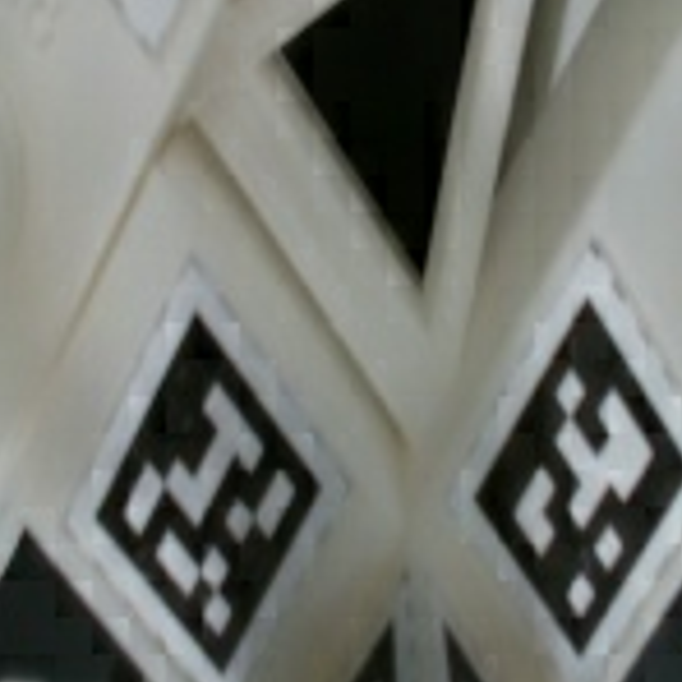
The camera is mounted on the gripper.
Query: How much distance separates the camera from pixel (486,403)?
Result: 9.1 centimeters
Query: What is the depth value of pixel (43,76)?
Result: 8.3 centimeters
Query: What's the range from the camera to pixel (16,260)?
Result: 8.7 centimeters
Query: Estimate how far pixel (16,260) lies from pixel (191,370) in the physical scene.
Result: 2.1 centimeters
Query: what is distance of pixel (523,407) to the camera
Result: 9.1 centimeters
